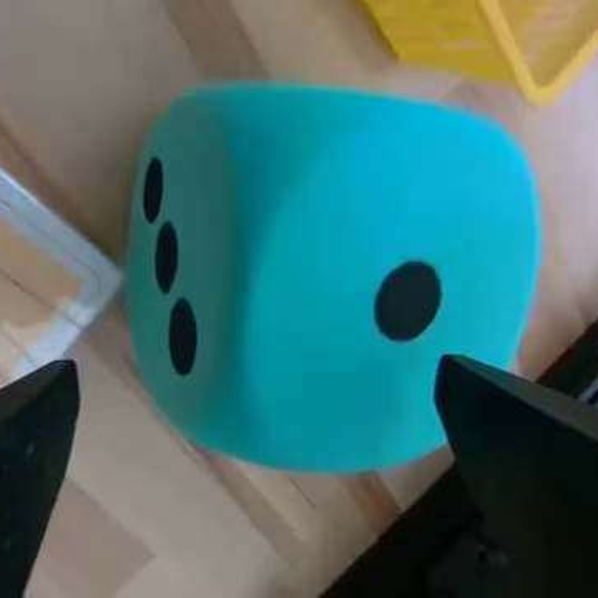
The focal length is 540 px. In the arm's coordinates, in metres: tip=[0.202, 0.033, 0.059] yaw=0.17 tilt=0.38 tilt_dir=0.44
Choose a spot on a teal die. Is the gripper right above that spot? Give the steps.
Teal die: pixel (331, 273)
Where the gripper would land: (273, 387)
Offset right in the image ≈ 0.010 m
Offset up in the image ≈ 0.024 m
Image right, in the arm's axes = (cos(yaw), sin(yaw)) = (cos(0.17), sin(0.17)) = (0.986, 0.169)
Image up, in the arm's axes = (-sin(yaw), cos(yaw)) = (-0.169, 0.986)
Move = offset right * image right + offset up * image up = 0.010 * (0.986, 0.169) + 0.024 * (-0.169, 0.986) = (0.006, 0.025) m
New position = tip + move = (0.202, 0.033) + (0.006, 0.025) = (0.208, 0.058) m
Length of the move = sqrt(0.006^2 + 0.025^2) = 0.026 m
Lined up (within 0.02 m)? 0.026 >= 0.02, so no
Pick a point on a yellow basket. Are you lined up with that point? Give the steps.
Yellow basket: pixel (507, 34)
Where the gripper would land: (273, 387)
Offset right in the image ≈ 0.072 m
Offset up in the image ≈ 0.074 m
Image right, in the arm's axes = (cos(yaw), sin(yaw)) = (cos(0.17), sin(0.17)) = (0.986, 0.169)
Image up, in the arm's axes = (-sin(yaw), cos(yaw)) = (-0.169, 0.986)
Move = offset right * image right + offset up * image up = 0.072 * (0.986, 0.169) + 0.074 * (-0.169, 0.986) = (0.058, 0.085) m
New position = tip + move = (0.202, 0.033) + (0.058, 0.085) = (0.260, 0.118) m
Length of the move = sqrt(0.058^2 + 0.085^2) = 0.103 m
Lined up (within 0.02 m)? 0.103 >= 0.02, so no
